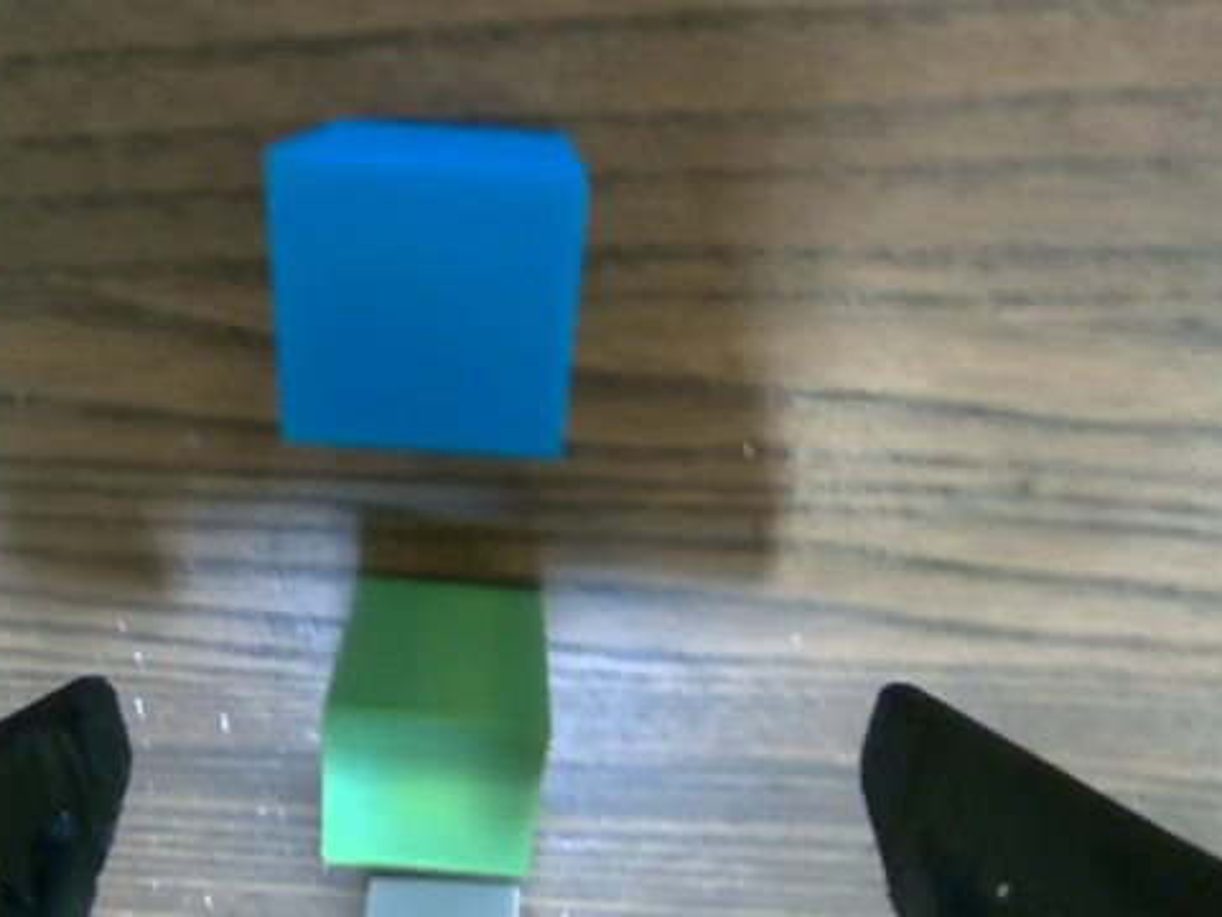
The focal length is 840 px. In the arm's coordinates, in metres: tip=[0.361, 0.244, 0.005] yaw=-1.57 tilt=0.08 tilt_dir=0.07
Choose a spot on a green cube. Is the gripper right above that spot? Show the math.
Green cube: at (439, 689)
Going straight down, the gripper lands at: (498, 723)
Offset right in the image ≈ -0.007 m
Offset up in the image ≈ 0.005 m
Image right, in the arm's axes = (cos(yaw), sin(yaw)) = (cos(-1.57), sin(-1.57)) = (0.001, -1.000)
Image up, in the arm's axes = (-sin(yaw), cos(yaw)) = (1.000, 0.001)
Move = offset right × image right + offset up × image up = -0.007 × (0.001, -1.000) + 0.005 × (1.000, 0.001) = (0.005, 0.007) m
New position = tip + move = (0.361, 0.244) + (0.005, 0.007) = (0.366, 0.251) m
Distance to move = √(0.005² + 0.007²) = 0.009 m
Lined up (within 0.02 m)? 0.009 < 0.02, so yes
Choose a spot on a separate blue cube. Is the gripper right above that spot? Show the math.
Separate blue cube: at (428, 215)
Going straight down, the gripper lands at: (498, 723)
Offset right in the image ≈ -0.007 m
Offset up in the image ≈ 0.059 m
Image right, in the arm's axes = (cos(yaw), sin(yaw)) = (cos(-1.57), sin(-1.57)) = (0.001, -1.000)
Image up, in the arm's axes = (-sin(yaw), cos(yaw)) = (1.000, 0.001)
Move = offset right × image right + offset up × image up = -0.007 × (0.001, -1.000) + 0.059 × (1.000, 0.001) = (0.059, 0.007) m
New position = tip + move = (0.361, 0.244) + (0.059, 0.007) = (0.420, 0.251) m
Distance to move = √(0.059² + 0.007²) = 0.059 m
Lined up (within 0.02 m)? 0.059 ≥ 0.02, so no
